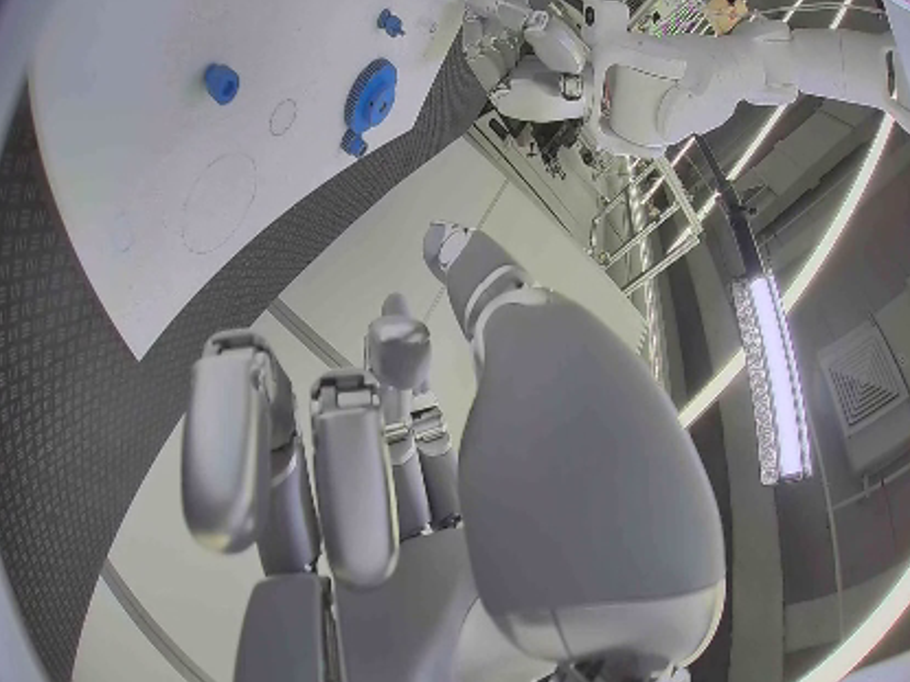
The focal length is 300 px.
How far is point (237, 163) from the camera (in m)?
0.14
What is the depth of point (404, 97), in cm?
30.6
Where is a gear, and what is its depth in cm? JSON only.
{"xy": [371, 91], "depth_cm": 21.4}
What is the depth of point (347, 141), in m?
0.25
